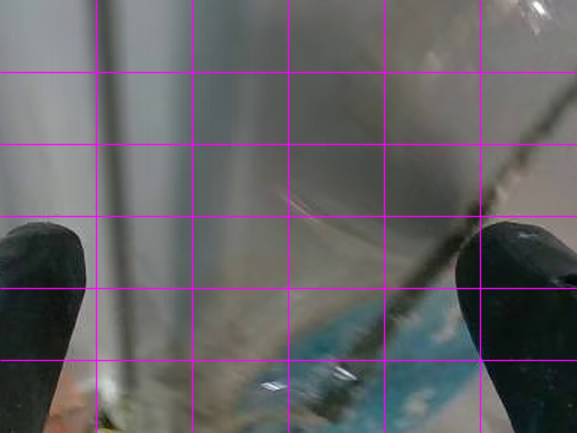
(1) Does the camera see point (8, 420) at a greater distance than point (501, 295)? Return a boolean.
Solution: False
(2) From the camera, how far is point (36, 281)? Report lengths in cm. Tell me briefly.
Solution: The distance from the camera to point (36, 281) is 7.6 cm.
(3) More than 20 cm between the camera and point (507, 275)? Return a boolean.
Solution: False
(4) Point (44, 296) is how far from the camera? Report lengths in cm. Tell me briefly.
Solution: From the lens, point (44, 296) is about 7.9 cm away.
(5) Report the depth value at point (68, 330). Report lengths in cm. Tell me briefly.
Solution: Point (68, 330) lies at roughly 9.3 cm from the camera.
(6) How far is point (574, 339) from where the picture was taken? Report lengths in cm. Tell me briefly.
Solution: The photo places point (574, 339) at a depth of 7.4 cm.
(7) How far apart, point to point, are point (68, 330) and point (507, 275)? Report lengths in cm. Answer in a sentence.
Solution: In the real scene, point (68, 330) and point (507, 275) are separated by 6.6 cm, point to point.
